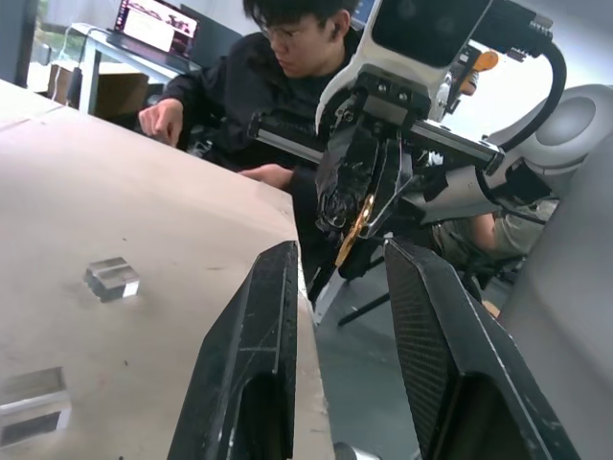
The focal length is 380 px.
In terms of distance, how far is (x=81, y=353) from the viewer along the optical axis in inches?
9.18

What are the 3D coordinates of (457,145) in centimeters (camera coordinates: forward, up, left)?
(19.5, 4.5, -7.4)

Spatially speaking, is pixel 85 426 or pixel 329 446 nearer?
pixel 85 426

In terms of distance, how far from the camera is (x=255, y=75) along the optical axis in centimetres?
89.9

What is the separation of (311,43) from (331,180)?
0.82 m

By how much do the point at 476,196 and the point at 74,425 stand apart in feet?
1.09

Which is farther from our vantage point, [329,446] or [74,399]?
[329,446]

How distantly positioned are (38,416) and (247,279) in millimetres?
186

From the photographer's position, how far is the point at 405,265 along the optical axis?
8.3 cm

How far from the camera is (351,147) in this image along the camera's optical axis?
0.15 meters

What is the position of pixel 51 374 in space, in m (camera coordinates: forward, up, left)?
(0.211, -0.080, 0.147)

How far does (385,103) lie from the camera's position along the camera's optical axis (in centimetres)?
17.9

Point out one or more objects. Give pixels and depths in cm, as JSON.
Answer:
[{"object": "person", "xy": [279, 86], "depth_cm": 88.8}]

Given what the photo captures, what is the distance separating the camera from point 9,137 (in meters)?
0.42

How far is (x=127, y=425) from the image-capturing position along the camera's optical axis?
0.21 metres

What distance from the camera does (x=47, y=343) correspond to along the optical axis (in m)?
0.23

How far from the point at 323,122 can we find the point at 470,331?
167 mm
